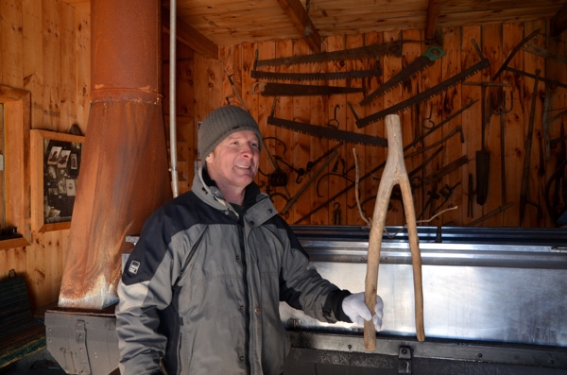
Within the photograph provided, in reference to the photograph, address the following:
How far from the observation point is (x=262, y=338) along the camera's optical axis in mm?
1562

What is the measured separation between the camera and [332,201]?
15.3 ft

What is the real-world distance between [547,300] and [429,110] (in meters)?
2.96

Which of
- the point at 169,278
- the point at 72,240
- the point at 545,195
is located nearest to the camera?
the point at 169,278

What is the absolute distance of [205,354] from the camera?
145 centimetres

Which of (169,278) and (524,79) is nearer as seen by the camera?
(169,278)

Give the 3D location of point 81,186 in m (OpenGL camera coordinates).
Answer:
(-0.94, 0.00, -2.05)

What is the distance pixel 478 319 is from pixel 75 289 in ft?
5.74

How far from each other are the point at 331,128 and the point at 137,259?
3449 mm

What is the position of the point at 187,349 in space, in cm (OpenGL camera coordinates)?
(-32, -54, -146)

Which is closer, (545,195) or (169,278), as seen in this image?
(169,278)

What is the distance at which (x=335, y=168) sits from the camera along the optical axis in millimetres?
4625

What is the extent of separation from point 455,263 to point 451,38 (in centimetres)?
323

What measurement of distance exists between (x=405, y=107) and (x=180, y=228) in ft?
11.4

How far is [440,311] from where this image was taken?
185 cm

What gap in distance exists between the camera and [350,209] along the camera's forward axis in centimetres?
460

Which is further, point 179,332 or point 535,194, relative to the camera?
point 535,194

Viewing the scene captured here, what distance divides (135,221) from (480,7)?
3.48 m

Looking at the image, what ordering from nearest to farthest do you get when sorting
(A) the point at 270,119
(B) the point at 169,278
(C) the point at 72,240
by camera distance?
(B) the point at 169,278 → (C) the point at 72,240 → (A) the point at 270,119

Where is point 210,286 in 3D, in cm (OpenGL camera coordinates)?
(-25, -34, -150)

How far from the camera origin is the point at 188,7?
12.8 feet

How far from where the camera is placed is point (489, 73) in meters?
4.27

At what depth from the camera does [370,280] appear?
1.48 m
